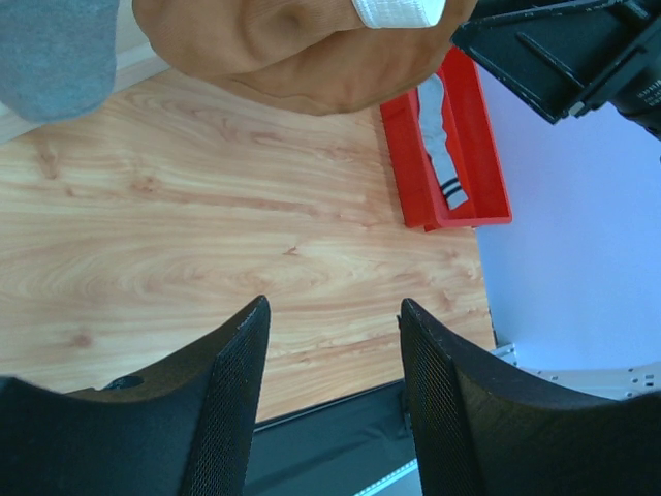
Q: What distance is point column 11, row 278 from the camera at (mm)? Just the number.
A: 342
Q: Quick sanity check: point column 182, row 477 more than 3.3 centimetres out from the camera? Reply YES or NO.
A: YES
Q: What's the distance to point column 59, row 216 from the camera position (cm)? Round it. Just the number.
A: 37
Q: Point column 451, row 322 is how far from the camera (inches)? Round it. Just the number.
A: 30
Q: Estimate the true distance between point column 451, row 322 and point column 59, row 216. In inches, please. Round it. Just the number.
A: 25
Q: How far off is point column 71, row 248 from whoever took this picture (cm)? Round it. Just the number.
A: 38
